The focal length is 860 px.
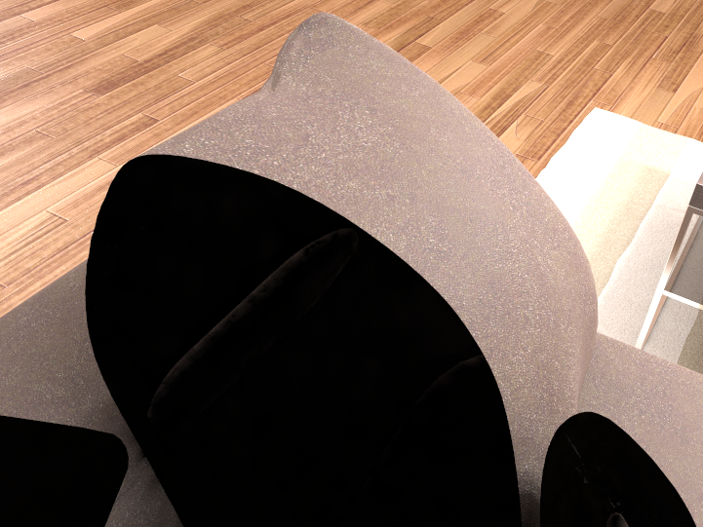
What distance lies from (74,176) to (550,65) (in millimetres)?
1927

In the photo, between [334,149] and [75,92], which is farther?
[75,92]

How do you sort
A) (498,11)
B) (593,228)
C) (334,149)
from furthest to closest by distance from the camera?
(498,11) > (593,228) > (334,149)

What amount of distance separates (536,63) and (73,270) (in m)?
2.75

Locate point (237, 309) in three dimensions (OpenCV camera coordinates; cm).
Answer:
(-14, 5, 104)

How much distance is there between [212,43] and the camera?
3357 millimetres

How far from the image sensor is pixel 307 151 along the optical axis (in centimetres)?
93

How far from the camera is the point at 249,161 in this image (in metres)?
0.89

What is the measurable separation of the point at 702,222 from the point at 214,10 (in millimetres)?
2269

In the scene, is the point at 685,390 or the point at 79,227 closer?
the point at 685,390

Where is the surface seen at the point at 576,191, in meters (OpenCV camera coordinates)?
(0.72, -0.23, 2.72)

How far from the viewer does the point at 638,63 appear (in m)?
3.56

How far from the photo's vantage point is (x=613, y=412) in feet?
3.98

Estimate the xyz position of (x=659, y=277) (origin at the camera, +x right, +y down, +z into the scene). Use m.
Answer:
(0.87, 0.04, 2.41)

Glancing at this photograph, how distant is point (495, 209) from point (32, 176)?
191cm

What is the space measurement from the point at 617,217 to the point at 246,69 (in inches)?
57.5

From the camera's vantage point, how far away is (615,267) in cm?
241

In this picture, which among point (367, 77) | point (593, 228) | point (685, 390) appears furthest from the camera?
point (593, 228)

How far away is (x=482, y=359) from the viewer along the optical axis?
50.8 inches

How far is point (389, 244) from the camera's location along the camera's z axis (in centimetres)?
87

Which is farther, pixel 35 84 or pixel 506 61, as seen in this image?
pixel 506 61

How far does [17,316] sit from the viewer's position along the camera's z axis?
101 centimetres

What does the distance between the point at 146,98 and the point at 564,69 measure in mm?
1641
